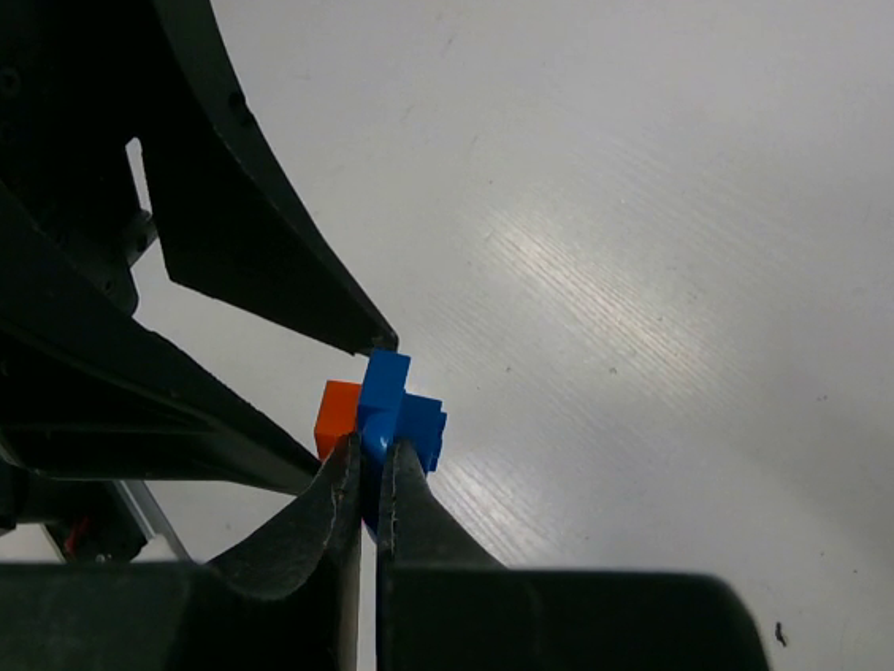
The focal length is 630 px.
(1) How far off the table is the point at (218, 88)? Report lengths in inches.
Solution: About 11 inches.
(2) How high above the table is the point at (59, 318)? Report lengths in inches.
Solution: About 12 inches.
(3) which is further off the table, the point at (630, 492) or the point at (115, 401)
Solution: The point at (115, 401).
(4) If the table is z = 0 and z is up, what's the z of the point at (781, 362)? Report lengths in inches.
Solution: About 0 inches.
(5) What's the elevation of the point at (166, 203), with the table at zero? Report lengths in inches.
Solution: About 10 inches.
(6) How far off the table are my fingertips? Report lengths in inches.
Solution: About 10 inches.
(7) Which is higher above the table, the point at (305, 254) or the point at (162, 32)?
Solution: The point at (162, 32).
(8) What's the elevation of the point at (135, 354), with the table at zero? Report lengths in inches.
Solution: About 11 inches.
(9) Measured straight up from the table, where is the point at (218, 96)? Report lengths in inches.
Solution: About 11 inches.
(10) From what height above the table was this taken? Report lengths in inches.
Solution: About 15 inches.
